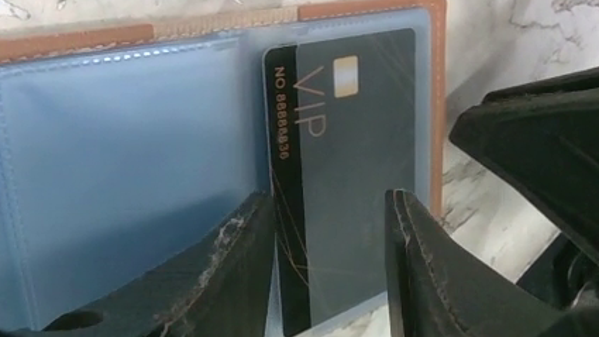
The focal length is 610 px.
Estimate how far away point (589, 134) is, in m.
0.176
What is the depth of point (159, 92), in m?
0.141
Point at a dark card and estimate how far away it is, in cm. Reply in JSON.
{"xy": [337, 81], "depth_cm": 17.6}
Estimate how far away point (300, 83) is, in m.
0.167
